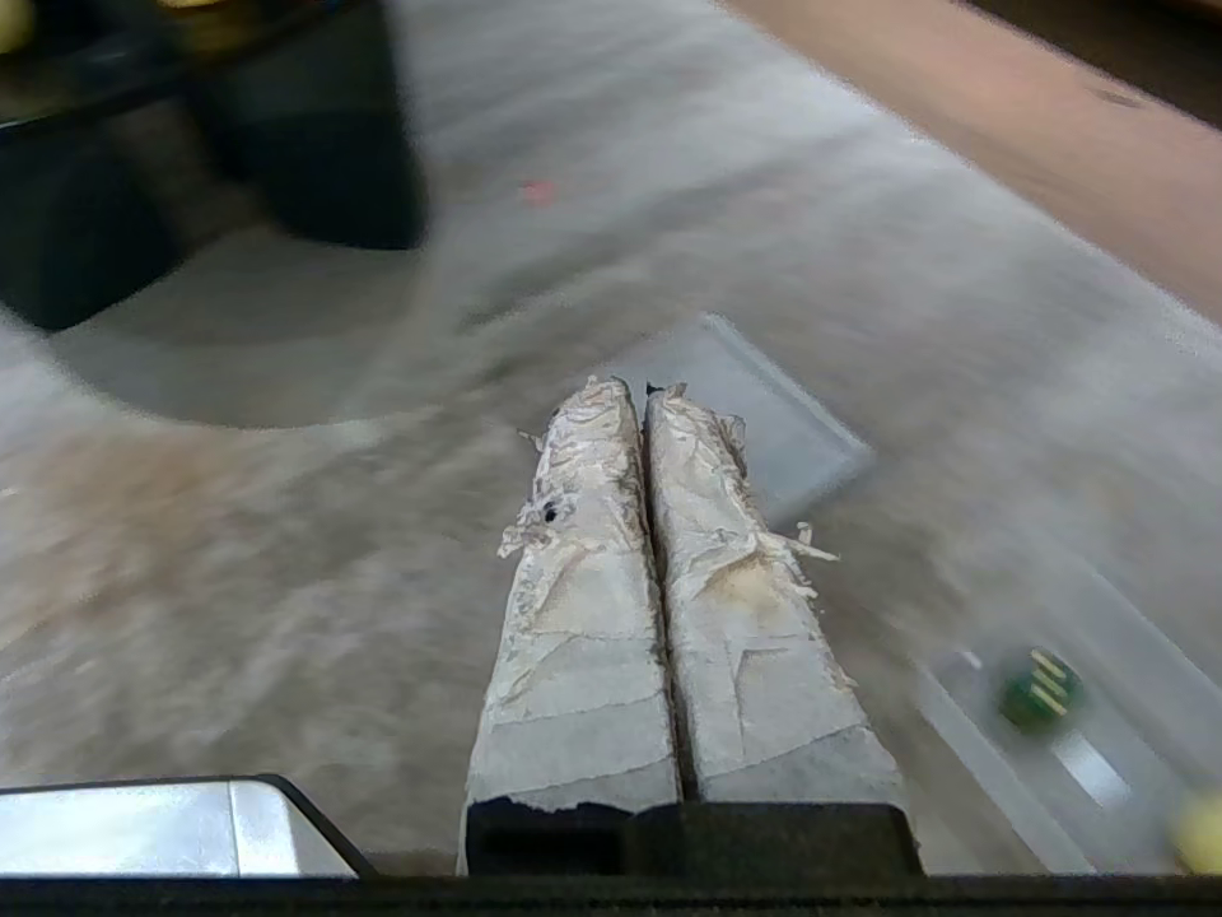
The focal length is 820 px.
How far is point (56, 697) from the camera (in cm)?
81.3
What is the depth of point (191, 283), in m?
1.16
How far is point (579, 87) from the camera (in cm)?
129.8
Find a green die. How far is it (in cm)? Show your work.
Position in the image: (1038, 690)
Endpoints: (1014, 727), (1064, 664)
Size in pixels = sqrt((1064 - 1014)**2 + (727 - 664)**2) = 80 px
True size ~ 6.7 cm
Depth = focal length * true size / size in pixels = 820 * 6.7 / 80 = 68.7 cm
